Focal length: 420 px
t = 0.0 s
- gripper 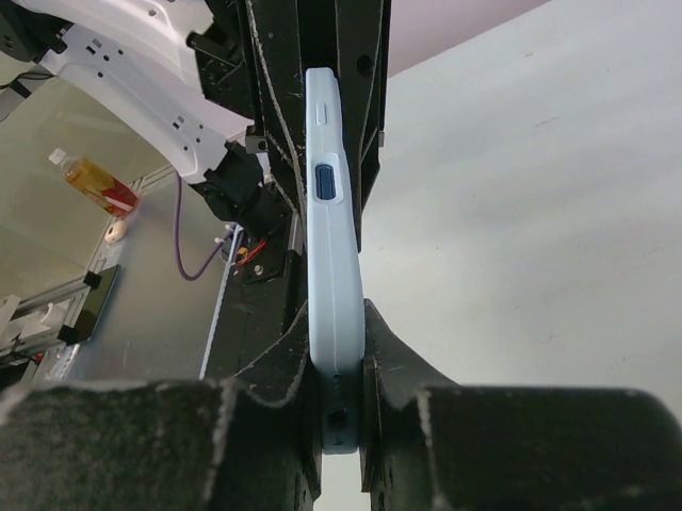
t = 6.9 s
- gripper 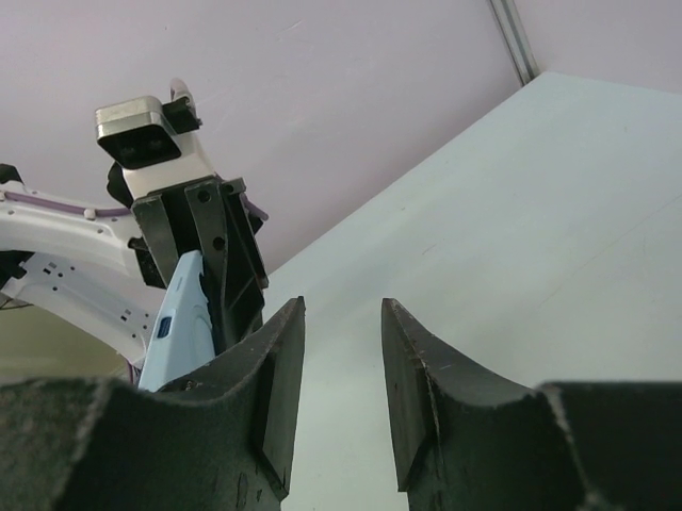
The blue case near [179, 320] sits 19.9 centimetres from the camera.
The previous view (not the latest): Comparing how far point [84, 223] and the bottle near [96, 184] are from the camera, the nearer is the bottle near [96, 184].
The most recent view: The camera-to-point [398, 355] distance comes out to 9.8 centimetres.
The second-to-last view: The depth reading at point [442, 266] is 44.7 centimetres.
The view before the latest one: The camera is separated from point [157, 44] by 33.0 centimetres.
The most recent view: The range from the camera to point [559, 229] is 50.7 centimetres.
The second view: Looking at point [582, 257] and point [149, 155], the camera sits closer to point [149, 155].
